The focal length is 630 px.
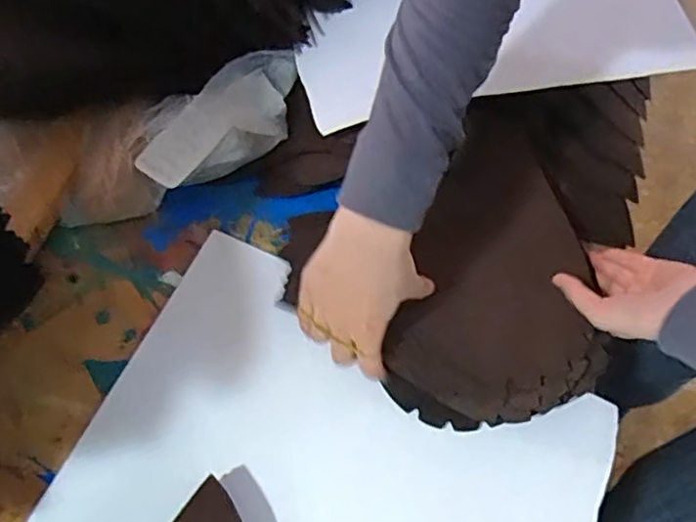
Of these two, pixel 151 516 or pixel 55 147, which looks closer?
pixel 151 516

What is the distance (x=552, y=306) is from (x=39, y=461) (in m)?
0.446

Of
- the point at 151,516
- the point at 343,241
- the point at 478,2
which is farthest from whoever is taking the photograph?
the point at 151,516

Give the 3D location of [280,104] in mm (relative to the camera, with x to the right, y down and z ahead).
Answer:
(-65, -149, 596)

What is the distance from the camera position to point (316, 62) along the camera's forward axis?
2.006 ft

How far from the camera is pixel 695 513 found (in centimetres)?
60.8

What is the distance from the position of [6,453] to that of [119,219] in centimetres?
22.3

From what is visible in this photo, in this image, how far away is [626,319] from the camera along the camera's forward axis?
1.557 feet

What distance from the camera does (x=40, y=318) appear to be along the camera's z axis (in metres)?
0.556

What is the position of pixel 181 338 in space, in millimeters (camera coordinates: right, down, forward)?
(-142, 66, 535)

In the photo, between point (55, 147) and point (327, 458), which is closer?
point (327, 458)

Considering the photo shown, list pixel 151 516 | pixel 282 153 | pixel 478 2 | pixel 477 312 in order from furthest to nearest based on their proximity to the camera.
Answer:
pixel 282 153
pixel 477 312
pixel 151 516
pixel 478 2

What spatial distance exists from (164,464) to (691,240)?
0.495 meters

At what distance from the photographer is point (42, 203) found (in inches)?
22.19

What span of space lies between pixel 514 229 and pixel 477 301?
8.1cm

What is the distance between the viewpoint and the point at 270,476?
0.508 m

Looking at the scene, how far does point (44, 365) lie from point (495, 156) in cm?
44.7

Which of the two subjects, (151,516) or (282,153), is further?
(282,153)

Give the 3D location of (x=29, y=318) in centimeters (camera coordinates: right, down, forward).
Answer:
(-28.1, 5.1, 55.4)

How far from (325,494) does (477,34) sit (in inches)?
14.30

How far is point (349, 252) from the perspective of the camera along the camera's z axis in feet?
1.387

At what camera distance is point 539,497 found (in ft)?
1.700

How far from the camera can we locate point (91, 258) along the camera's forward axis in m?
0.582
